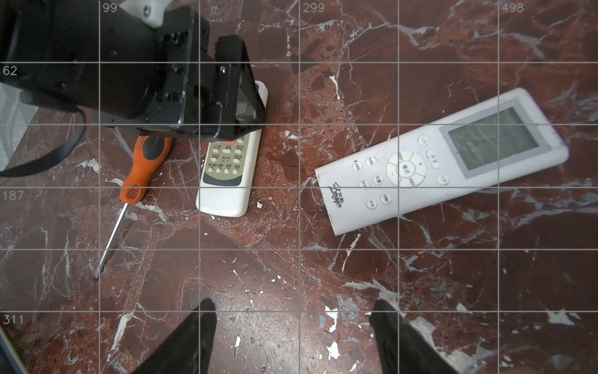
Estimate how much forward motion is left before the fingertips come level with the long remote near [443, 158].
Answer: ~81 millimeters.
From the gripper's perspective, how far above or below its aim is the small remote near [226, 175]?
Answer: 5 millimeters up.
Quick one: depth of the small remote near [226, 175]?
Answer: ~208 millimeters.
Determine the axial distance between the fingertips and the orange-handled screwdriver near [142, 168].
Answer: ~163 millimeters.
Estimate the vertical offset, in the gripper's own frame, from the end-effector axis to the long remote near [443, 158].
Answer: 38 millimeters up.
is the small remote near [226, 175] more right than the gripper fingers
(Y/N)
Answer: N.
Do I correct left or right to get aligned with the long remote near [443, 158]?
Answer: Right.
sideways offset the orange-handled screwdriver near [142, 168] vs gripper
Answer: 165 millimeters to the left.
